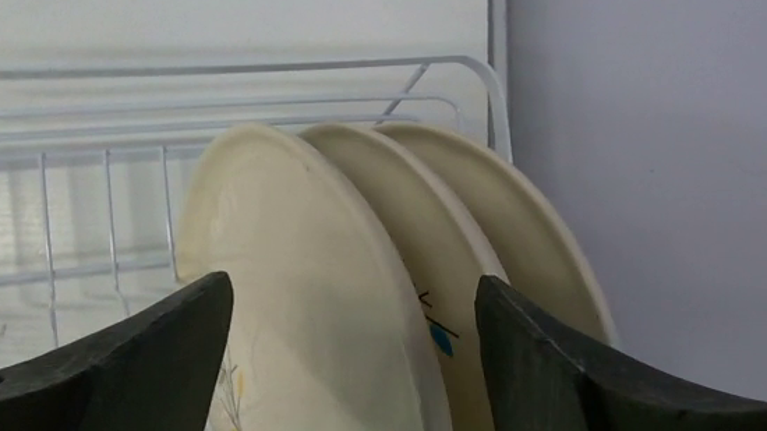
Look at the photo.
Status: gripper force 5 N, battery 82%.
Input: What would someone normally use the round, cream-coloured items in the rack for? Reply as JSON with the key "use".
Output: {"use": "serving and eating food"}
Input: How far must you still advance to be level with the spot at (534, 257)? Report lengths in metres. Answer in JSON.
Output: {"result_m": 0.021}
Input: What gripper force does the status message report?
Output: The status message reports a gripper force of 5 N.
Input: Is the spot at (534, 257) located on the left relative to the gripper in this image? Answer in JSON.
Output: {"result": false}
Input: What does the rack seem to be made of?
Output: The rack seems to be made of metal wire with a white or pale coating.
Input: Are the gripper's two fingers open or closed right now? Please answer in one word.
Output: Open
